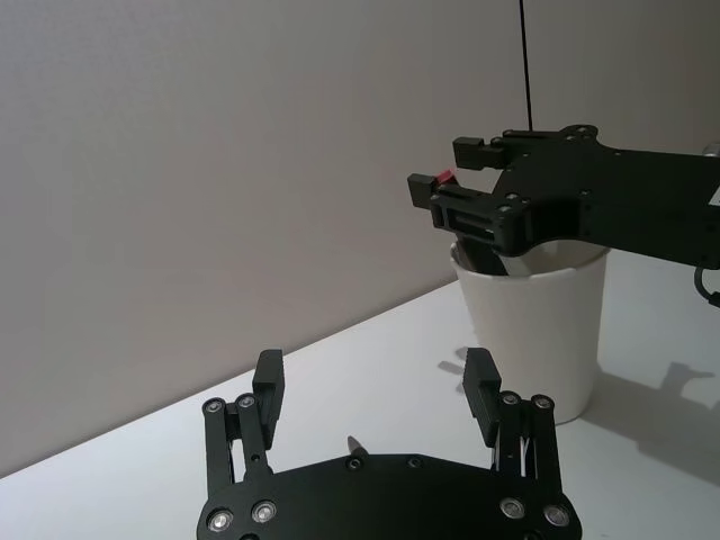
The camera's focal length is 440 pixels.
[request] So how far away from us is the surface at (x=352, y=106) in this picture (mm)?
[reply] Roughly 374 millimeters.
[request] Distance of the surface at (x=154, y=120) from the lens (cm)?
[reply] 32 centimeters or so.
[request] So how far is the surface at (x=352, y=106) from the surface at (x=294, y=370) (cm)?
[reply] That's roughly 23 centimeters.
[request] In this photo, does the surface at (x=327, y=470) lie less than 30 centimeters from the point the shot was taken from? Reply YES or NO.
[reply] YES
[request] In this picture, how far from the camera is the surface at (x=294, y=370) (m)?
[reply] 0.39 meters, roughly.
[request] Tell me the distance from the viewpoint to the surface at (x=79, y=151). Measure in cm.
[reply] Depth: 31 centimeters.
